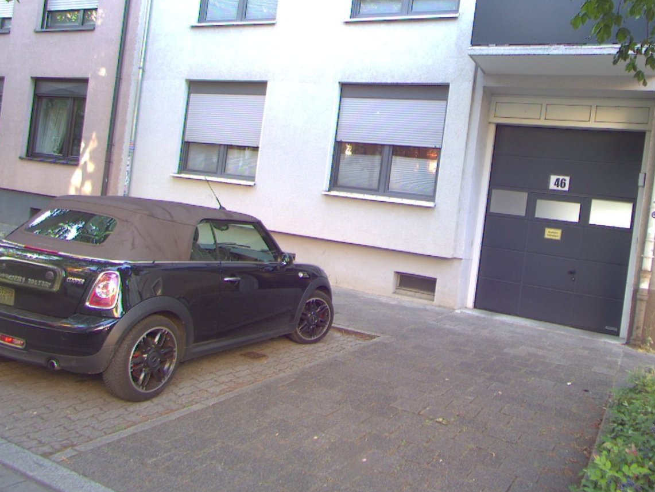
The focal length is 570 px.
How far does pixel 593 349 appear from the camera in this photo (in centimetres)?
713

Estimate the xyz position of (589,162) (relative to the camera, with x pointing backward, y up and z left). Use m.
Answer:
(-8.41, 1.25, -4.11)

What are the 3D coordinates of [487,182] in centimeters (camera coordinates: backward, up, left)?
(-924, 102, -269)

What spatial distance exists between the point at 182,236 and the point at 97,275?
2.89ft

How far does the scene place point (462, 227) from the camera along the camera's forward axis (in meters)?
8.92

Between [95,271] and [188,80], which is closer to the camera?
[95,271]

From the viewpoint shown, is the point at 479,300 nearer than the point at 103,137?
Yes

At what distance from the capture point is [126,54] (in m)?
13.0

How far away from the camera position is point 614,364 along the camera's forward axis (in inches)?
254

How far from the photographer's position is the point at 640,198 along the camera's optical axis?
793 centimetres

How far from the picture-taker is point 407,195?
9.47 meters

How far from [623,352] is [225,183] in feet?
25.3

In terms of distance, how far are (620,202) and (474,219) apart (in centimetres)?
227

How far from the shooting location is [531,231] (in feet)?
29.2

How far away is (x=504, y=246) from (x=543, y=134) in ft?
6.17

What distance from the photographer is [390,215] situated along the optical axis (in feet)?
31.2

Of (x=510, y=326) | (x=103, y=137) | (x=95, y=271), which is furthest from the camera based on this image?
(x=103, y=137)

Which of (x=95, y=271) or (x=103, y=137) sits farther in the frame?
(x=103, y=137)

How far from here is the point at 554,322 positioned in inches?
343

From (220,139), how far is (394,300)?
4.91 metres

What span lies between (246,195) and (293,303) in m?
5.36

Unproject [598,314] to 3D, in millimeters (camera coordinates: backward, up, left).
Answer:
(-8346, -1026, -4196)

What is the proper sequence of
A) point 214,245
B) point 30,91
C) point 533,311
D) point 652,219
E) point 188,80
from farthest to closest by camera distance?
point 30,91 > point 188,80 > point 533,311 > point 652,219 > point 214,245
